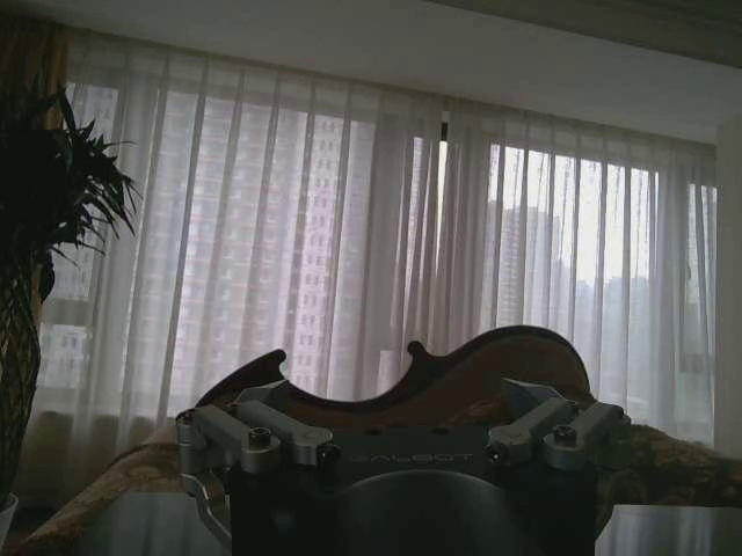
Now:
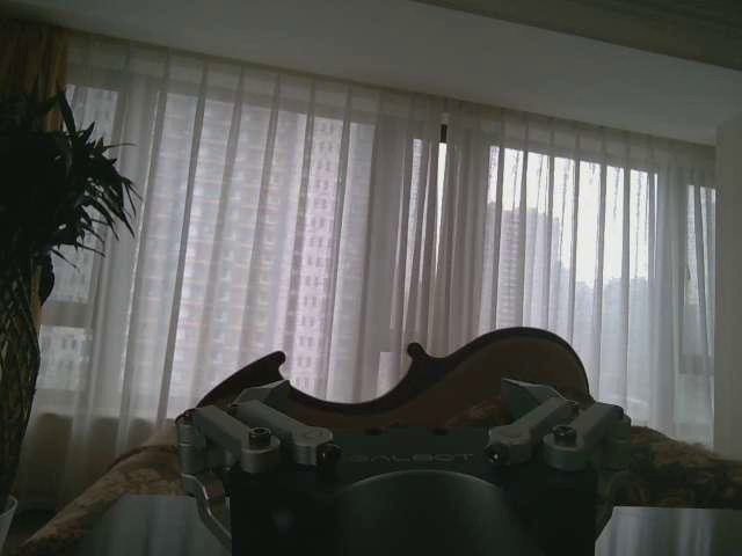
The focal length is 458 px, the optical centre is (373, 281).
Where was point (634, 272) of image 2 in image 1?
[635, 271]
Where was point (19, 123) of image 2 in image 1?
[19, 121]
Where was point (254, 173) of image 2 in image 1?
[254, 171]
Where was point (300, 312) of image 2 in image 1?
[301, 310]
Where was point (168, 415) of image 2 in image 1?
[169, 413]
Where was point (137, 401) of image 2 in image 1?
[137, 399]
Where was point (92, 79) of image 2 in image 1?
[92, 77]
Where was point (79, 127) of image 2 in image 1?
[79, 125]
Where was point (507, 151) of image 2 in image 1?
[507, 149]
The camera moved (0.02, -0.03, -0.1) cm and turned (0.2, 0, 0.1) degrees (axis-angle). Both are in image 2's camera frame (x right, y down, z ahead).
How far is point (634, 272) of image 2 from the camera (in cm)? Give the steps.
In image 1: (635, 271)
Lens distortion: small
With the camera's turn undone = (635, 271) rotated by (-0.2, 0, -0.1) degrees = (635, 272)
Disparity in x = 635 - 634 = 1 px, too small to triangulate
Depth: about 282.8 cm
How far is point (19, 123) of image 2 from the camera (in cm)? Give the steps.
In image 1: (19, 121)
Lens distortion: small
With the camera's turn undone = (19, 121) rotated by (-0.2, 0, -0.1) degrees = (19, 123)
Disparity in x = 19 - 19 = 0 px, too small to triangulate
Depth: about 143.7 cm
